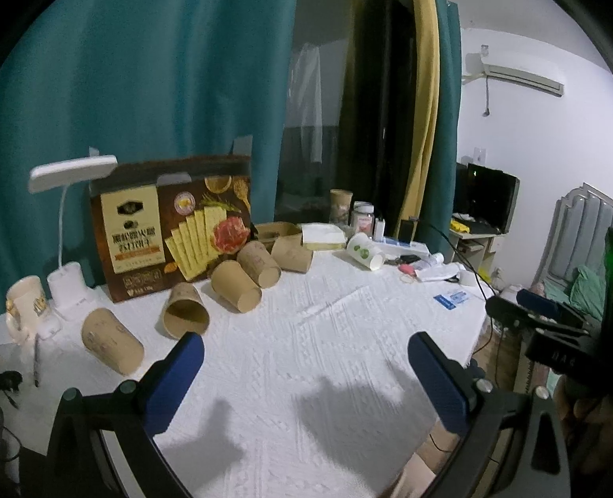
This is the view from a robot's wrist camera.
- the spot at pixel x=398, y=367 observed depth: 315 mm
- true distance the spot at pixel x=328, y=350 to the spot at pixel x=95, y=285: 566 mm
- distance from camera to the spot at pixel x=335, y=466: 175 mm
